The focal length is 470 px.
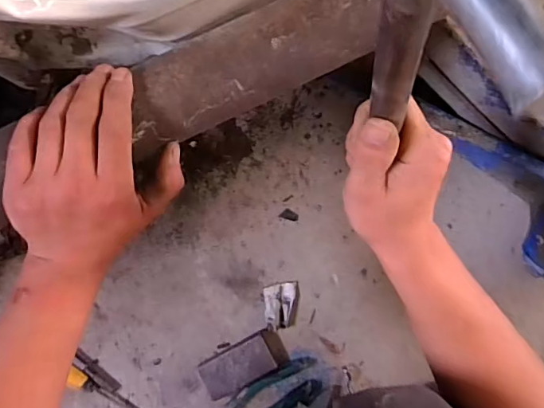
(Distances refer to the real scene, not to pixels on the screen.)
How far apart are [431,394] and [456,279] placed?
0.275ft

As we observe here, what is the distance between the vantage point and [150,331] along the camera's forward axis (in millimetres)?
708

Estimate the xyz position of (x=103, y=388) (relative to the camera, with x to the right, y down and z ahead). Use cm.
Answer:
(-25.3, 27.6, 69.8)

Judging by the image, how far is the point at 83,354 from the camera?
705 mm

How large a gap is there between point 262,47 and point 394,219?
0.483 feet

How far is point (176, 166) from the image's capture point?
0.342 meters

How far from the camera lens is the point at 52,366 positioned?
329 mm

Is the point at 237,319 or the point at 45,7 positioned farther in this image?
the point at 237,319

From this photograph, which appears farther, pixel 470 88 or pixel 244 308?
pixel 244 308

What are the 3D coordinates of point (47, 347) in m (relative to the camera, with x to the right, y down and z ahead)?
(-0.157, 0.100, 0.325)

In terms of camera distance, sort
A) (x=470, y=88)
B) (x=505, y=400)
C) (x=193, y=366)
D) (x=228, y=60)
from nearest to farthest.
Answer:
1. (x=228, y=60)
2. (x=505, y=400)
3. (x=470, y=88)
4. (x=193, y=366)

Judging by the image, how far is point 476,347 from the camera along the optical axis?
0.357m

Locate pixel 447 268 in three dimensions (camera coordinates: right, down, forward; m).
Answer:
(0.127, 0.047, 0.351)

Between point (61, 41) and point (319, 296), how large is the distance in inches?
19.04

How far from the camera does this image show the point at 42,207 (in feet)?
0.998

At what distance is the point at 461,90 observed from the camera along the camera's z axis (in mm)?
563

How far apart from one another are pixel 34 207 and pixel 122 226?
5.8 cm

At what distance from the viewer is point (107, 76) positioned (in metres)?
0.315

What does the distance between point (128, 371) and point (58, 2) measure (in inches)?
22.89

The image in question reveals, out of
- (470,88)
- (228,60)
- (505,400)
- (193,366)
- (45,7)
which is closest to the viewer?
(45,7)

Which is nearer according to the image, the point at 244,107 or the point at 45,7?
the point at 45,7

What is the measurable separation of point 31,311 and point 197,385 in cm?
42.3

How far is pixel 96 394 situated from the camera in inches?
27.53
